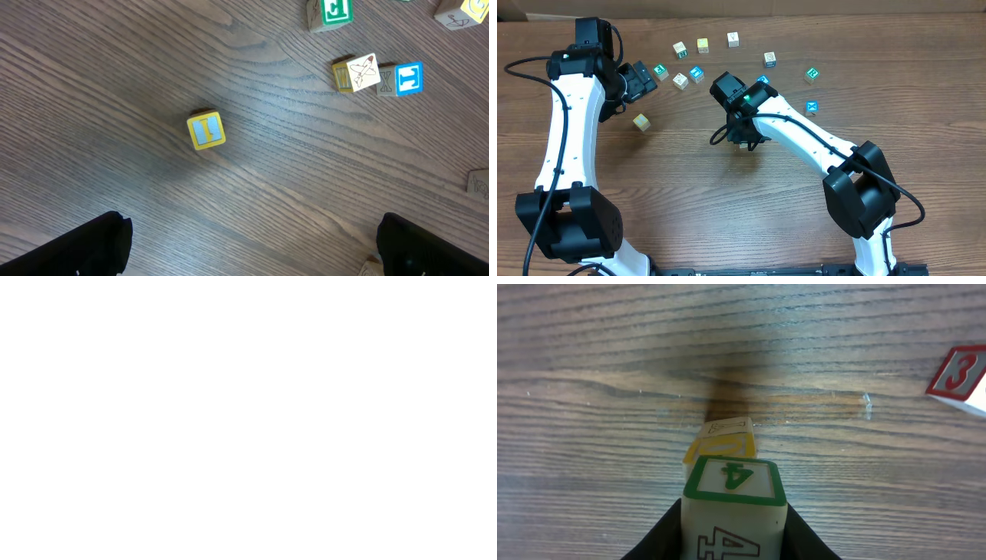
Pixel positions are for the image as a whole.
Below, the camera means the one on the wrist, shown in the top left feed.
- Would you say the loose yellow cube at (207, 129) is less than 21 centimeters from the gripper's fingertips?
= yep
